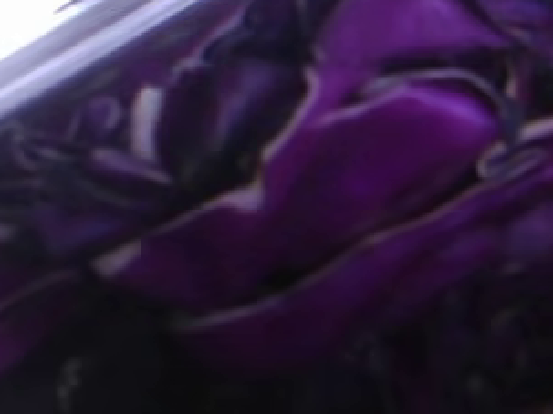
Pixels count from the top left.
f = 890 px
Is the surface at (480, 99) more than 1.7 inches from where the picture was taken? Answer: Yes.
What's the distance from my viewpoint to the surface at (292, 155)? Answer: About 4.0 inches.
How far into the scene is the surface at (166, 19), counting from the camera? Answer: About 3.7 inches.
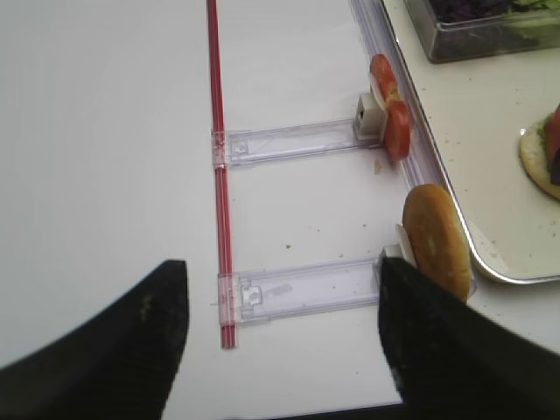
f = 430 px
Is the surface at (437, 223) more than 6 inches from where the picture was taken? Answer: Yes.
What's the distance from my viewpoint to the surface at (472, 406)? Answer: About 2.6 inches.
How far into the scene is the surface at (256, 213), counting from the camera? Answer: About 14.3 inches.
